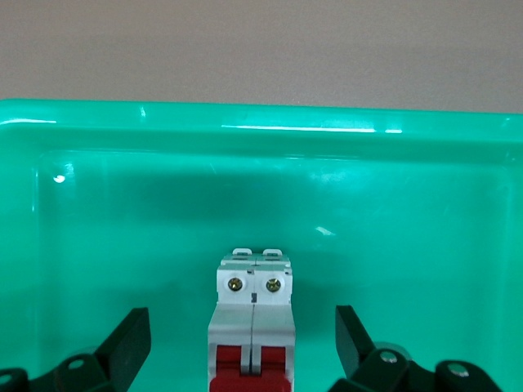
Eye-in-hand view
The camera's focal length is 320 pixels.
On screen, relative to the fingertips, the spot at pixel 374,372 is lower.
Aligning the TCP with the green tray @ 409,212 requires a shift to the right.
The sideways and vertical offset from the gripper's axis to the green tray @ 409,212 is 9.7 centimetres to the right and 4.8 centimetres up.
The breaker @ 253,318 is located 2.8 centimetres from the end effector's fingertips.
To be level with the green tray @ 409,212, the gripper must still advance 2.7 centimetres.
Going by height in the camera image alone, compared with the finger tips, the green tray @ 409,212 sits higher.
